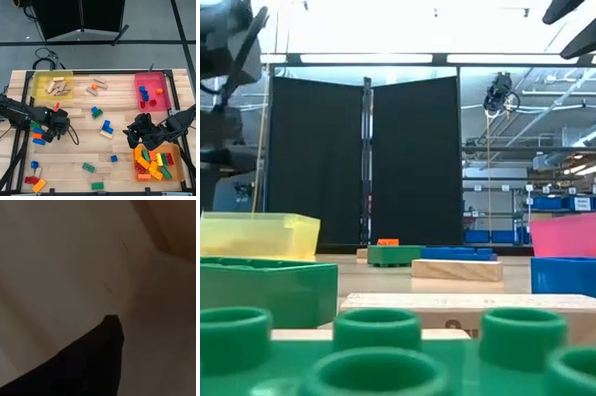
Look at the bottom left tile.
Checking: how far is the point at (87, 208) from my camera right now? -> 123 millimetres
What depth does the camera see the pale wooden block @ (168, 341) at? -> 130 millimetres
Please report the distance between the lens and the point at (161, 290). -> 123 millimetres
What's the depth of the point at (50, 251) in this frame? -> 134 millimetres
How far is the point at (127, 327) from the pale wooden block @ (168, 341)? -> 19 millimetres
